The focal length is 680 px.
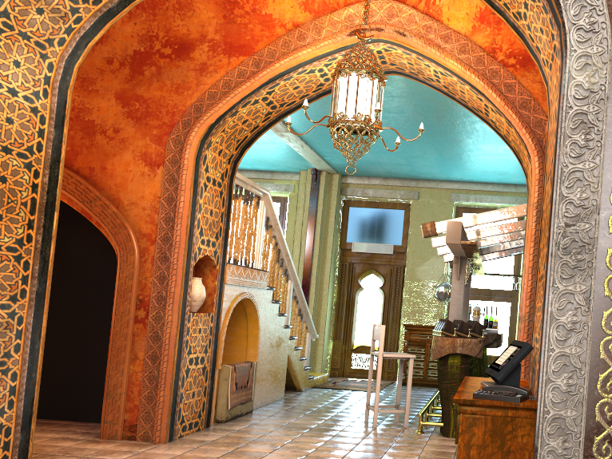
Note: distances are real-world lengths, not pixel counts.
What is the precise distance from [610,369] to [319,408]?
7253mm

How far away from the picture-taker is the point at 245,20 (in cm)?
772

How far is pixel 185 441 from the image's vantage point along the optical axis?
7.52 meters

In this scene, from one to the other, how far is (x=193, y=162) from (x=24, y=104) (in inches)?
101

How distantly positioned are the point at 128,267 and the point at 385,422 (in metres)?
3.85

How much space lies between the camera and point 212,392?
27.8 ft

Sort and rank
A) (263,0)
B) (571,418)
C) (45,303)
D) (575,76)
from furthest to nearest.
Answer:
(263,0), (45,303), (575,76), (571,418)

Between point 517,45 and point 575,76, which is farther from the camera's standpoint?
point 517,45

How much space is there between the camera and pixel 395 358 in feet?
28.9

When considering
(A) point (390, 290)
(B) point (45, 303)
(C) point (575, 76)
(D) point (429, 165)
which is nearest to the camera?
(C) point (575, 76)

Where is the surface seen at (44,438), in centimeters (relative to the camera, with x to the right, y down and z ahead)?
(-255, 214, 752)

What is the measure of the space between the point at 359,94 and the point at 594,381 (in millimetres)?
3586

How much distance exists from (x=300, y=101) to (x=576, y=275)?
5.60 m

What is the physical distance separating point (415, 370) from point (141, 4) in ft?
28.9

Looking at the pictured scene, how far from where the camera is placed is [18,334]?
5.30 metres

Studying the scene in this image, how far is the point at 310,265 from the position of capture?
1467 centimetres

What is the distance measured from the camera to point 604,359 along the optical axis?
3383 mm

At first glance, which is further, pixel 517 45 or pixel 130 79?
pixel 130 79

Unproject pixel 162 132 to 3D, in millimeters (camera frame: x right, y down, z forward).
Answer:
(-1475, -1007, 7846)

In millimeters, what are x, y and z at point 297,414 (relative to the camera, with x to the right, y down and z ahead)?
(-86, 2569, 9543)

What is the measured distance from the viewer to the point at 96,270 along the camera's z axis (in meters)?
8.75

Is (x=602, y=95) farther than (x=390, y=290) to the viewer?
No

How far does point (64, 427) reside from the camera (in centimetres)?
818
